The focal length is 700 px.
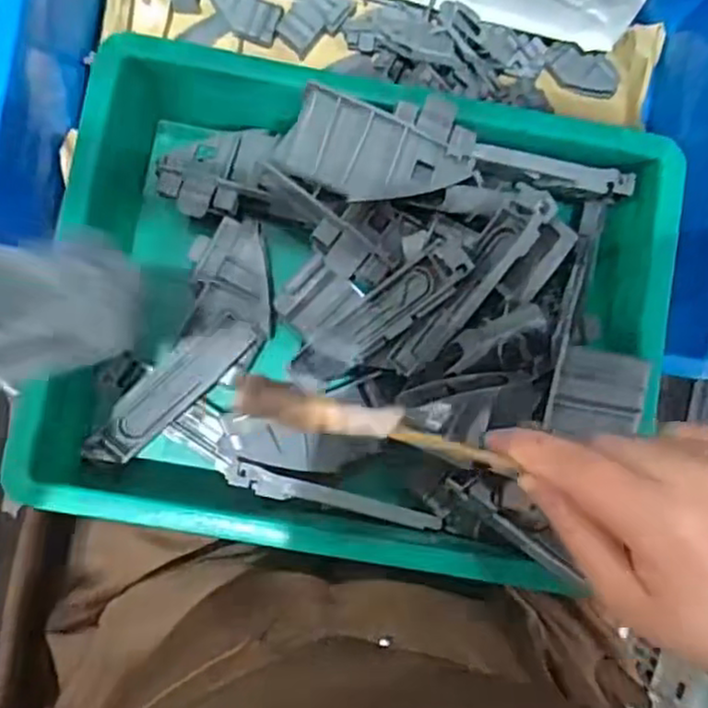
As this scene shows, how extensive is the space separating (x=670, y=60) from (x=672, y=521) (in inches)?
33.06

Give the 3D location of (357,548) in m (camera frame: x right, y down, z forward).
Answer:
(0.002, 0.106, 0.380)

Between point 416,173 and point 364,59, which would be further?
point 364,59

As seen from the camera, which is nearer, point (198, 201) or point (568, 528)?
point (568, 528)

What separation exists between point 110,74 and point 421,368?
238 mm

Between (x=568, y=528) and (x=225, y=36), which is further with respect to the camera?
(x=225, y=36)

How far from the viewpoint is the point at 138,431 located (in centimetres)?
42.6

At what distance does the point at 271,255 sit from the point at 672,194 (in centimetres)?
24.4

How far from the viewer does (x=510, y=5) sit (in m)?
0.87

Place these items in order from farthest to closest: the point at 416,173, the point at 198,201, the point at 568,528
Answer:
the point at 198,201, the point at 416,173, the point at 568,528

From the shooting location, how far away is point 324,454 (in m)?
0.42

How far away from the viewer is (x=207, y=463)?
1.465 feet

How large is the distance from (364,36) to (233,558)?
0.70 m

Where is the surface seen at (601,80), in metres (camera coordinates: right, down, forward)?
(0.312, -0.344, 0.885)

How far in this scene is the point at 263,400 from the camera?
0.889 ft

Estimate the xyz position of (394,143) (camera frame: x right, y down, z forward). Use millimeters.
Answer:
(22, -114, 380)

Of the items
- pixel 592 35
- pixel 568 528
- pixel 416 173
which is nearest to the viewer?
pixel 568 528

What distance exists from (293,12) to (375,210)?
587mm

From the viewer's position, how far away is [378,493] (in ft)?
1.49

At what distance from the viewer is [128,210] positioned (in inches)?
17.50

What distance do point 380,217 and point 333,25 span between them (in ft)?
1.89

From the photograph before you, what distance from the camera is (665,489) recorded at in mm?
256

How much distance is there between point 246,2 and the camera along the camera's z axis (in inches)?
34.63
